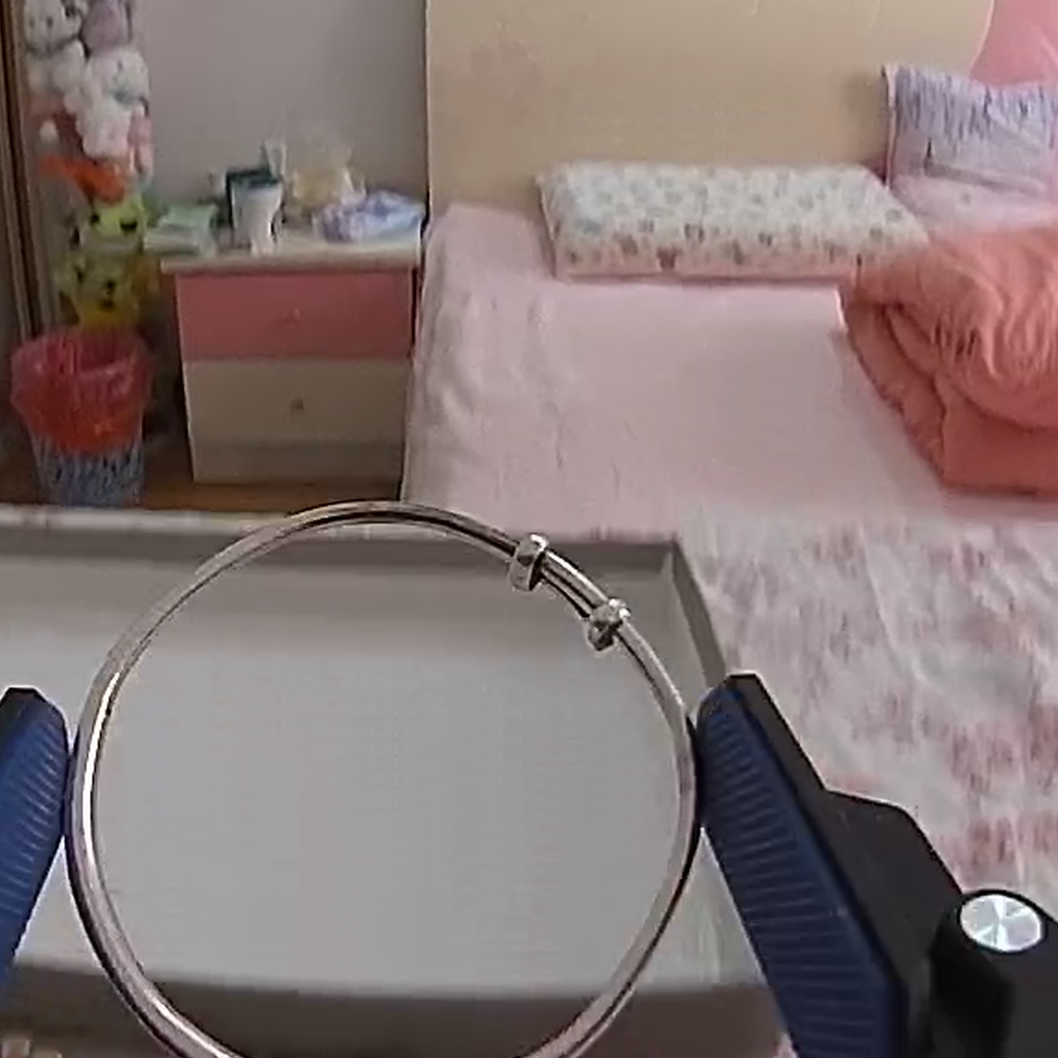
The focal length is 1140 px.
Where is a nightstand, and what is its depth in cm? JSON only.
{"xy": [299, 340], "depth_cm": 206.5}
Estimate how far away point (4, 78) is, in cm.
223.3
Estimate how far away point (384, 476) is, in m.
2.135
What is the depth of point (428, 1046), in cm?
22.7
